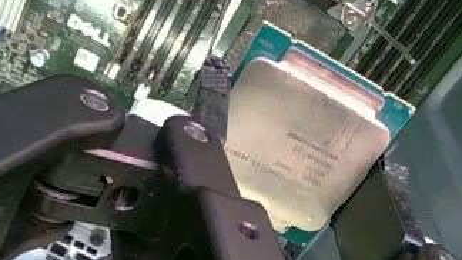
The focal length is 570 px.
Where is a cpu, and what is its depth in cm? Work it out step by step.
Position in the image: (305, 139)
Edges: (229, 88), (361, 181)
Size in pixels = √((361 - 229)² + (181 - 88)²) = 161 px
Actual size ≈ 4.4 cm
Depth = focal length · actual size / size in pixels = 570 · 4.4 / 161 = 15.6 cm
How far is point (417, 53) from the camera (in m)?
0.324
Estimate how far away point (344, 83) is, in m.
0.147
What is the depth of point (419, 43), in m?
0.320
